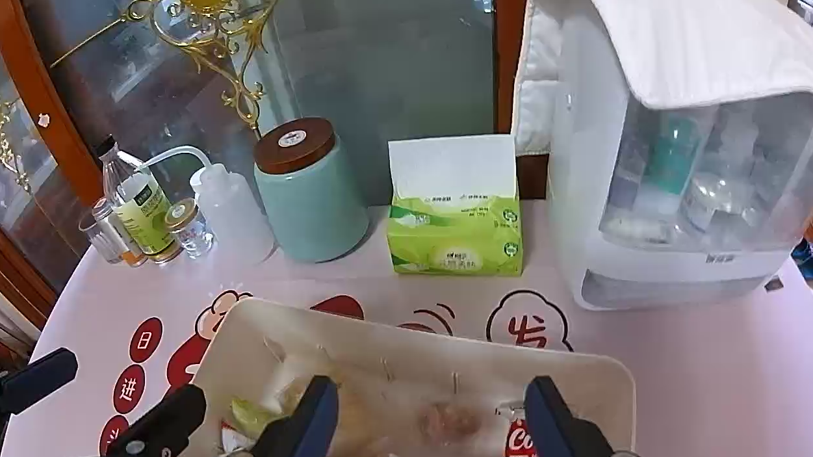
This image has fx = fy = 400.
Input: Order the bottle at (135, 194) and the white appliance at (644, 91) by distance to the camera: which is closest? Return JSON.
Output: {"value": "white appliance"}
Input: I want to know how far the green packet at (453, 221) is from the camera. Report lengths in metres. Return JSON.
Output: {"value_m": 0.359}
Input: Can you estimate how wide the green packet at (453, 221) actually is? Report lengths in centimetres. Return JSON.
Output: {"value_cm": 12.1}
